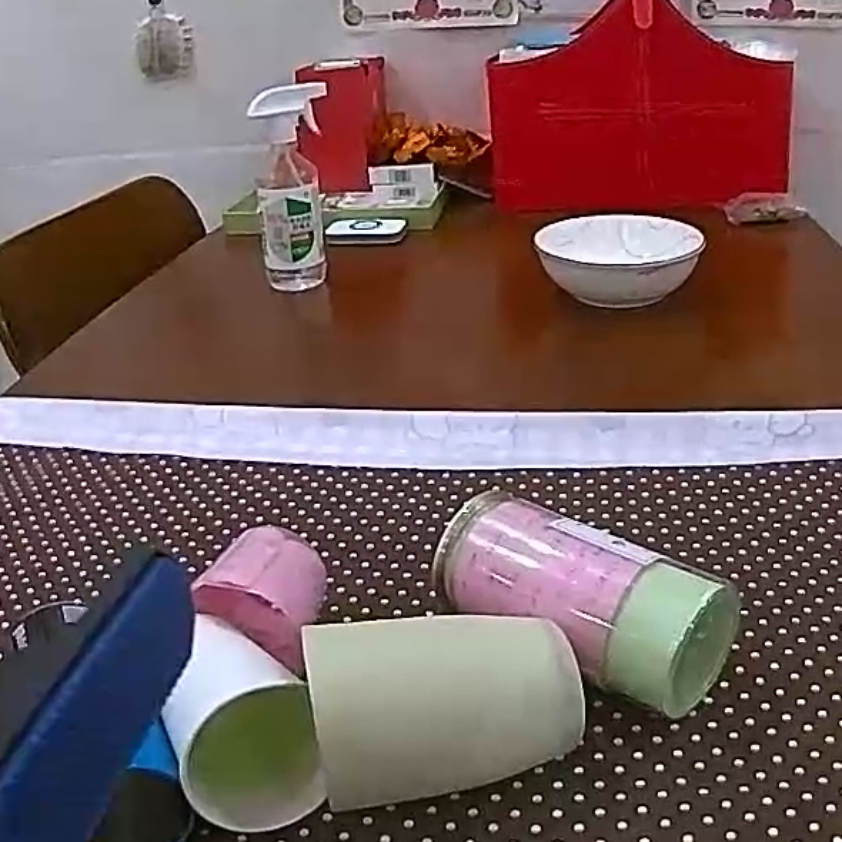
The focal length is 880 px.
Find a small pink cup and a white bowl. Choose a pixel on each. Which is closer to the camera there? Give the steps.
Small pink cup: pixel (269, 582), depth ≈ 37.9 cm
White bowl: pixel (610, 261), depth ≈ 82.1 cm
Compare the depths: 37.9 < 82.1
Closer to the camera: small pink cup
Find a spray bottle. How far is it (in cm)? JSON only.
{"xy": [293, 183], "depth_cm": 91.1}
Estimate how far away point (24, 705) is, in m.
0.074
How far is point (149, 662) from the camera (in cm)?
9.7
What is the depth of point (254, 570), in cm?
38.5
